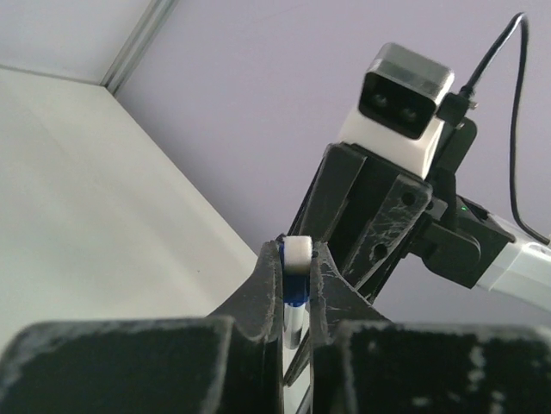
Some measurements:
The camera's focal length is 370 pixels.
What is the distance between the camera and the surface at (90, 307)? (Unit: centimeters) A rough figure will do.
Around 42 cm.
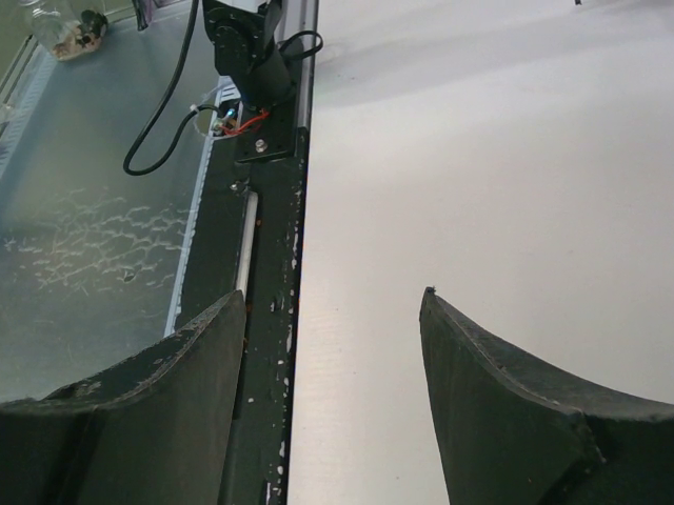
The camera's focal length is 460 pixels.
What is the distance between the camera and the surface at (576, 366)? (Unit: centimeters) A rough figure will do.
Around 32 cm.
